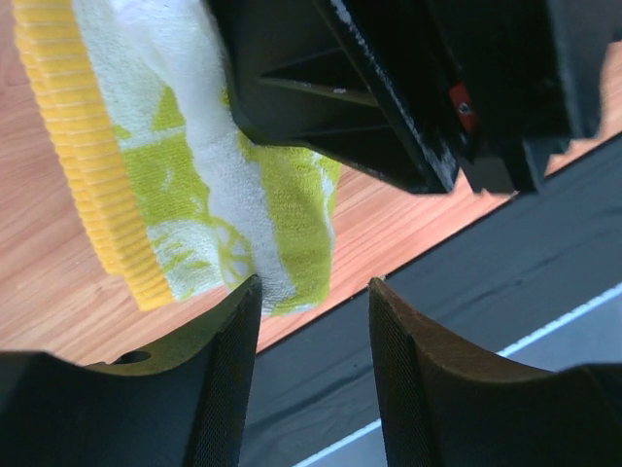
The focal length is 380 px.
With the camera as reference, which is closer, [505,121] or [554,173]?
[505,121]

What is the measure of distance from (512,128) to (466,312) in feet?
0.722

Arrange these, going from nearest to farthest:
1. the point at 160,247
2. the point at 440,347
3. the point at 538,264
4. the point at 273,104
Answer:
1. the point at 440,347
2. the point at 273,104
3. the point at 160,247
4. the point at 538,264

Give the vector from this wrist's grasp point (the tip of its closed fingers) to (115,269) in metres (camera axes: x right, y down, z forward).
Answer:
(-0.083, -0.007, 0.008)

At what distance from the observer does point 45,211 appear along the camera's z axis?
15.7cm

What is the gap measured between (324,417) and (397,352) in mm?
201

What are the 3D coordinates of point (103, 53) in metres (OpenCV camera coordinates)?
(-0.070, -0.060, 0.122)

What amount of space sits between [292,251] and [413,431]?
77 millimetres

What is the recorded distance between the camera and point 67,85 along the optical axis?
0.403 feet

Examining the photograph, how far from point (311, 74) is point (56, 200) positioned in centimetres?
13.1

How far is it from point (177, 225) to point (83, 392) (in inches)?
4.63

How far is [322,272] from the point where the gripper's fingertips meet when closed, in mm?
9

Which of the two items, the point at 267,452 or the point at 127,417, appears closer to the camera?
the point at 127,417

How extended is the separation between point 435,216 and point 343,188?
0.184 feet

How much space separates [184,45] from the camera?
0.321ft

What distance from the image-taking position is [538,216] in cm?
21.4

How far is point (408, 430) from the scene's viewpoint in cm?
8.5

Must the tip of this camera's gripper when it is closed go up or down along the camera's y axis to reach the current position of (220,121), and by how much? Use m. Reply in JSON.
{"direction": "up", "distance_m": 0.056}

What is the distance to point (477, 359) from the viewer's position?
7.4cm

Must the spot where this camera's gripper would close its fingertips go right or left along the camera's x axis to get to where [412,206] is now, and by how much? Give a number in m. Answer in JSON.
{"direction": "right", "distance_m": 0.050}

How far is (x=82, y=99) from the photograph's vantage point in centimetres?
12.6

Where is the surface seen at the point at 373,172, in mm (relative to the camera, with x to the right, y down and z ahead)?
(13, -15, 87)

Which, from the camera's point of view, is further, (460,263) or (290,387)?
(290,387)

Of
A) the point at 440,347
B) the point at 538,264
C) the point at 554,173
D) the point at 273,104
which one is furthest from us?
the point at 538,264

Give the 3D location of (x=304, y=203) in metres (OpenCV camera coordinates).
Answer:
(-0.005, -0.012, 0.136)

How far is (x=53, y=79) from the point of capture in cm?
12.1

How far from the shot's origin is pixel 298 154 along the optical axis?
131 millimetres
